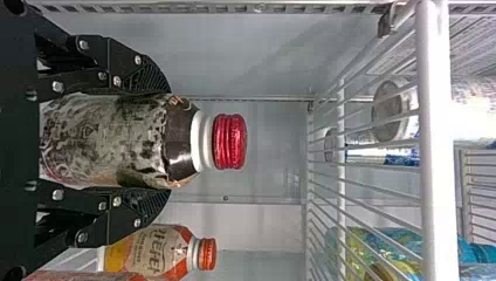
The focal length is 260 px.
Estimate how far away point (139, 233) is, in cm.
31.1
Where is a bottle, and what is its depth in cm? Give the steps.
Location: (160, 253)
Endpoints: (105, 252), (215, 252)
Span in pixels = 215 - 105 = 110 px
True span: about 12.9 cm
Depth = focal length * true span / span in pixels = 260 * 12.9 / 110 = 30.5 cm
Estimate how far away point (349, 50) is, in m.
0.25
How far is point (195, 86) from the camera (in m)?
0.38
